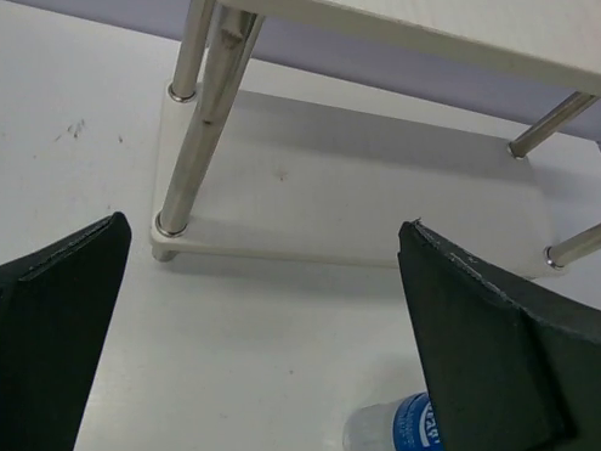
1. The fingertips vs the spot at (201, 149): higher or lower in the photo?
In the photo, the fingertips appear lower than the spot at (201, 149).
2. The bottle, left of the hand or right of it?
I'd say right.
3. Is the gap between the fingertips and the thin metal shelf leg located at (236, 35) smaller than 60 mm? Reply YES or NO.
NO
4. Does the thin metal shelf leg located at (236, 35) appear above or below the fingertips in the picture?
In the picture, the thin metal shelf leg located at (236, 35) is above the fingertips.
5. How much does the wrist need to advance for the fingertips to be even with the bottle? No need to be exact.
11 mm ahead.
